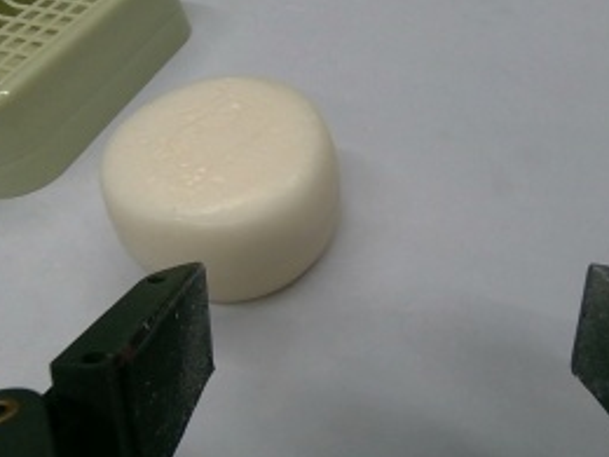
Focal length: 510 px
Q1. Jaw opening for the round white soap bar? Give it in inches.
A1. 2.4

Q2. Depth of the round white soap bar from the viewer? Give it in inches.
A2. 5.2

